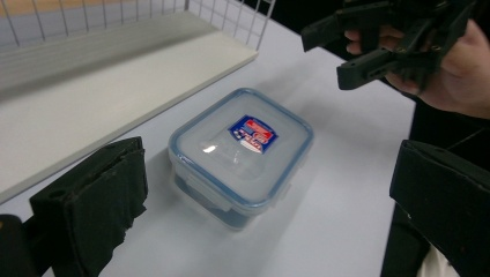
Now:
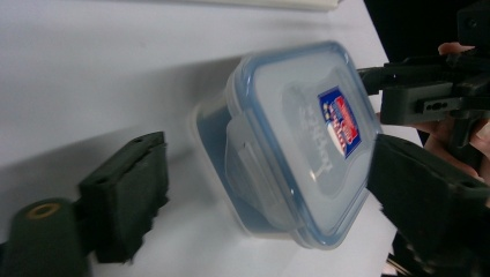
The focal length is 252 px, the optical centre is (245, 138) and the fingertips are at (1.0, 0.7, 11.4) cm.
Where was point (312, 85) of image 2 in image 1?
[223, 126]
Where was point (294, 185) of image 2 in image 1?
[221, 184]
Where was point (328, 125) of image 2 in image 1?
[241, 141]
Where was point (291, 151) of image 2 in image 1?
[213, 168]
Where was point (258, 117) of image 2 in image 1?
[185, 160]
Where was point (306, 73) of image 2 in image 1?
[216, 122]
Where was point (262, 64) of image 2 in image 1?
[182, 133]
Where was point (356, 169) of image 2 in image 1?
[276, 155]
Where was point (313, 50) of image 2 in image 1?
[219, 105]
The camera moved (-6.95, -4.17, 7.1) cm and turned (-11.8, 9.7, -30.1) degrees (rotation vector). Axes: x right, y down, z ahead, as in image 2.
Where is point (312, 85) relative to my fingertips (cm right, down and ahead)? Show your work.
In image 1: (223, 126)
Lens distortion: small
Without the rotation = (223, 126) rotated by (11.8, -9.7, 30.1) degrees = (203, 52)
Shift in x = 203 - 312 = -109 px
Pixels from centre = 203 - 245 = -42 px
Depth = (focal length * move right - pixels from centre * move ahead) / shift = (252 * (-6.95) - (-42) * 7.1) / (-109) = (-1751.4 - (-298.2)) / (-109) = -1453.2 / (-109) = 13.3 cm
Right of the camera = (x - centre x) * depth / focal length = (312 - 245) * 13.3 / 252 = 3.5 cm
Down from the camera = (y - centre y) * depth / focal length = (85 - 138) * 13.3 / 252 = -2.8 cm
Offset = (right, down, depth) - fingertips = (3.5, -2.8, 13.3) - (1.0, 0.7, 11.4) = (2.5, -3.5, 1.9) cm
Is that point where the fingertips would close? no
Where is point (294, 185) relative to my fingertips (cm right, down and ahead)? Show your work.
In image 1: (221, 184)
Lens distortion: small
Without the rotation = (221, 184) rotated by (11.8, -9.7, 30.1) degrees = (172, 105)
Shift in x = 172 - 294 = -122 px
Pixels from centre = 172 - 245 = -73 px
Depth = (focal length * move right - pixels from centre * move ahead) / shift = (252 * (-6.95) - (-73) * 7.1) / (-122) = (-1751.4 - (-518.3)) / (-122) = -1233.1 / (-122) = 10.1 cm
Right of the camera = (x - centre x) * depth / focal length = (294 - 245) * 10.1 / 252 = 2.0 cm
Down from the camera = (y - centre y) * depth / focal length = (185 - 138) * 10.1 / 252 = 1.9 cm
Offset = (right, down, depth) - fingertips = (2.0, 1.9, 10.1) - (1.0, 0.7, 11.4) = (1.0, 1.2, -1.3) cm
Is that point where the fingertips would close? yes
